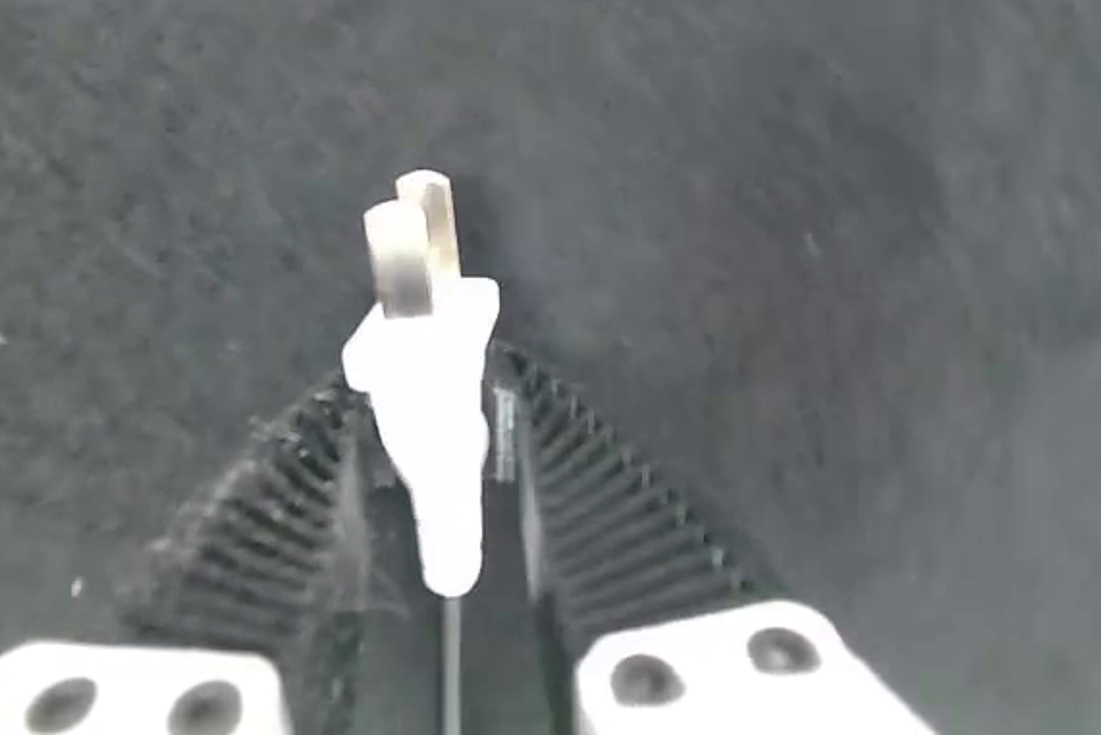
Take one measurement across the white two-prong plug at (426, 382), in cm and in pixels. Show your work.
True span ≈ 1.7 cm
Opposite edges: (346, 377), (480, 386)
Span in the image = √((480 − 346)² + (386 − 377)²) = 134 px
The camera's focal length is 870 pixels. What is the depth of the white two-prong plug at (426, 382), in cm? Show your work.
Distance from the camera = focal length × true span ÷ span in the image = 870 × 1.7 ÷ 134 = 11.0 cm
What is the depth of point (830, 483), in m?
0.144
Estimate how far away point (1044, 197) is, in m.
0.143
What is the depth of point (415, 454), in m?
0.110
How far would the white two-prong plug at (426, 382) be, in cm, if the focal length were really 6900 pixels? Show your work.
Distance from the camera = focal length × true span ÷ span in the image = 6900 × 1.7 ÷ 134 = 87.5 cm
